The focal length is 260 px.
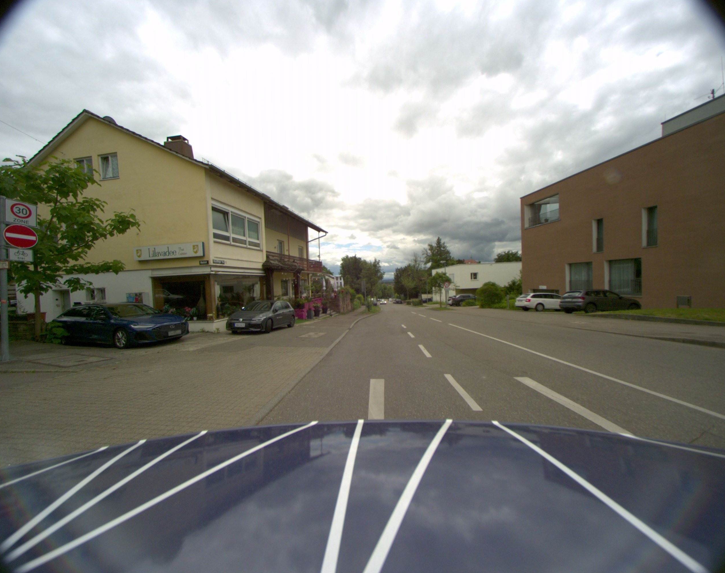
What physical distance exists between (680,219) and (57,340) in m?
30.0

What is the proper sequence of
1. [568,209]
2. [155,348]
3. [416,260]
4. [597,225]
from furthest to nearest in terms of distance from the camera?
[416,260] > [568,209] > [597,225] > [155,348]

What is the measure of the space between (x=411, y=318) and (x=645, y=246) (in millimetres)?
15931

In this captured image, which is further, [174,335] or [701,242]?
[701,242]

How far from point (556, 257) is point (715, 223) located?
31.8 feet

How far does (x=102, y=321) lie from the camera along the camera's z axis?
8301mm

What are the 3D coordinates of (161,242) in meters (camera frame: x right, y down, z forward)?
(-8.84, -1.91, 11.49)

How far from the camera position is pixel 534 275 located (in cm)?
2622

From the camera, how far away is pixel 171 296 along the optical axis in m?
14.8

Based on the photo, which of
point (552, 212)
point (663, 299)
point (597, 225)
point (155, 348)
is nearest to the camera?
point (155, 348)

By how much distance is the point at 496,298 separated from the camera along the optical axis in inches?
1090

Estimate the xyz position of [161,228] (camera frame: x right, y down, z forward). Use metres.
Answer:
(-8.86, -2.54, 11.47)

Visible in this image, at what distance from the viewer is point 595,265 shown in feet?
66.7

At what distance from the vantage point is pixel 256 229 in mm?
15197

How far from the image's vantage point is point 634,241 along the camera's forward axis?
700 inches

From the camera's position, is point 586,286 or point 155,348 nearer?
point 155,348

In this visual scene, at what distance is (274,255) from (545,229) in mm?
24498

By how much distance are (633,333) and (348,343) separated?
10320 millimetres

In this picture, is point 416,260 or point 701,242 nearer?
point 701,242

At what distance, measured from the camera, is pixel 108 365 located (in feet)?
21.5

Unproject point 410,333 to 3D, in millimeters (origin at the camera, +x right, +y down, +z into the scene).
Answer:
(2020, 2021, 11104)

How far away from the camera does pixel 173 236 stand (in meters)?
11.4

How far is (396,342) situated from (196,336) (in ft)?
27.4
